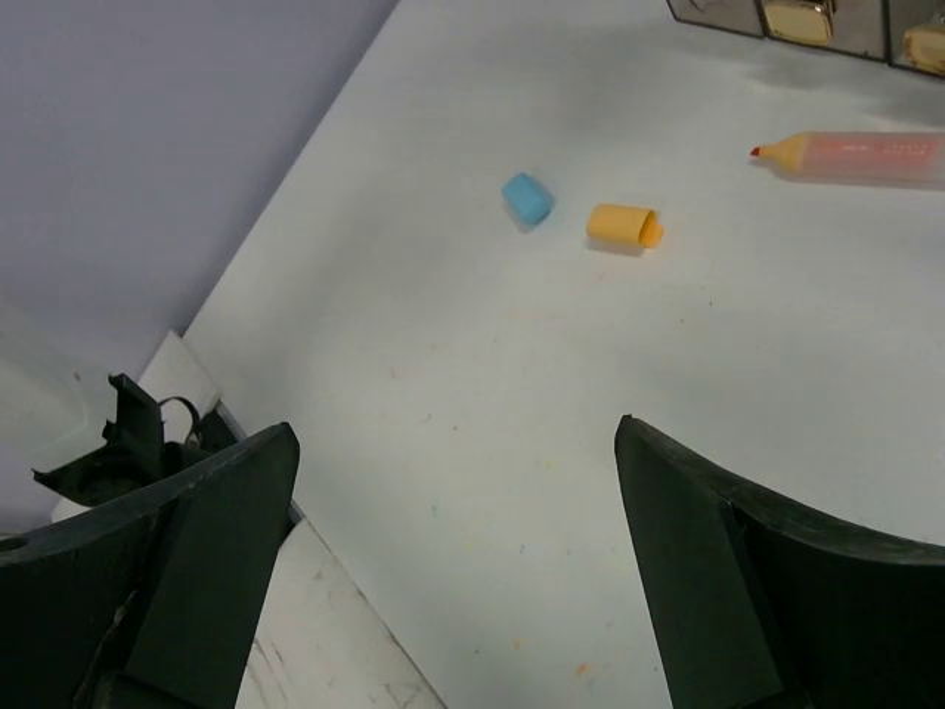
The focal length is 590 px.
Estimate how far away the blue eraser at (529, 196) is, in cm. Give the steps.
Physical size ≈ 2.7 cm
Edge pixels: (514, 212), (541, 185)
Size in the image = √((541 − 514)² + (212 − 185)²) = 38 px
Distance = focal length × physical size ÷ size in the image = 590 × 2.7 ÷ 38 = 41.9 cm
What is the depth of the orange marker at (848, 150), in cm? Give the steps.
Physical size ≈ 2.4 cm
Edge pixels: (848, 133), (848, 181)
Size in the image = 181 − 133 = 48 px
Distance = focal length × physical size ÷ size in the image = 590 × 2.4 ÷ 48 = 29.5 cm
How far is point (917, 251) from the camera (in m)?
0.268
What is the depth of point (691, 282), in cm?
32.9
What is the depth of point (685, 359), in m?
0.314
